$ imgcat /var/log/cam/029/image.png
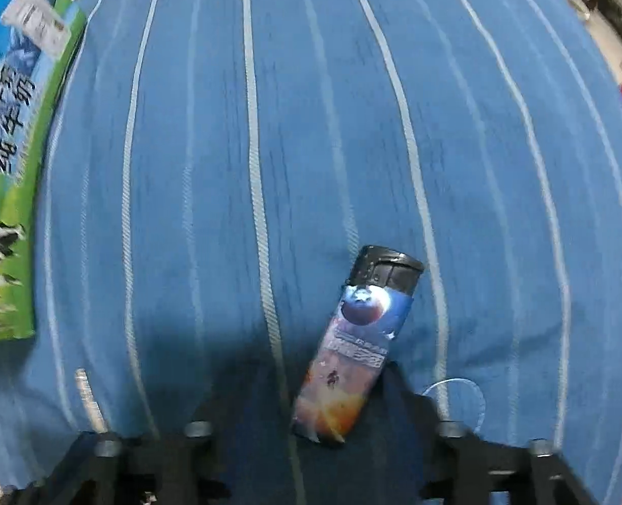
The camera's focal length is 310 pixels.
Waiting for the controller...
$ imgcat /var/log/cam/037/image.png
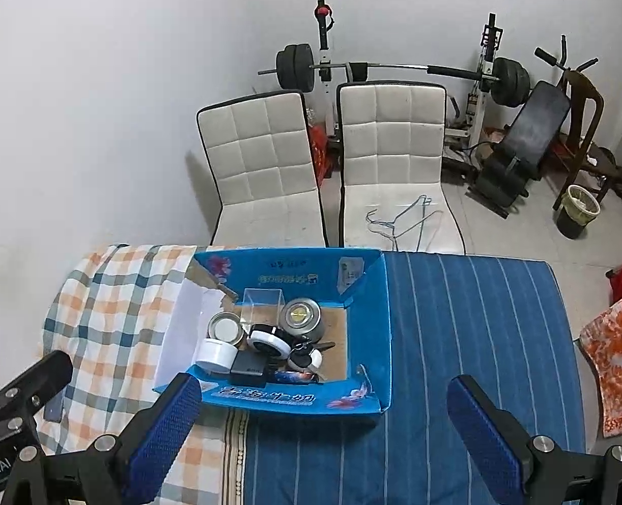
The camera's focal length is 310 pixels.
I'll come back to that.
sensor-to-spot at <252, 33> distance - 62.3 inches
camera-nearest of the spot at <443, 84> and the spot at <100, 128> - The spot at <100, 128>
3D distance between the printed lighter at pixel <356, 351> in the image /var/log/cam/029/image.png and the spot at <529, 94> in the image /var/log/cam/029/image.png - 6.5 inches
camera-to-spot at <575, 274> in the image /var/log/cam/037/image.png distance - 47.9 inches
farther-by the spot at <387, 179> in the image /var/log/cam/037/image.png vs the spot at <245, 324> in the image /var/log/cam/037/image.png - 24.7 inches
